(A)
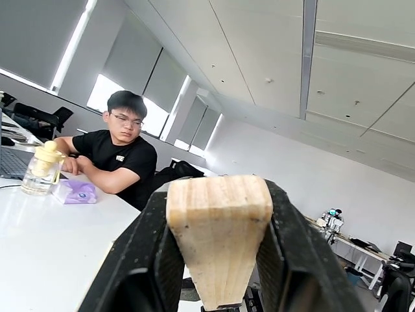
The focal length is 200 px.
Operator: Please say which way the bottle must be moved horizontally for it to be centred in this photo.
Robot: right
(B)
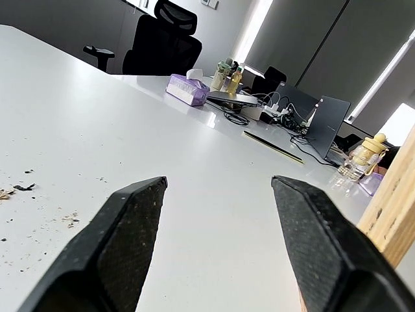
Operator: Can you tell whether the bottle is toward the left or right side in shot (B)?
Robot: right
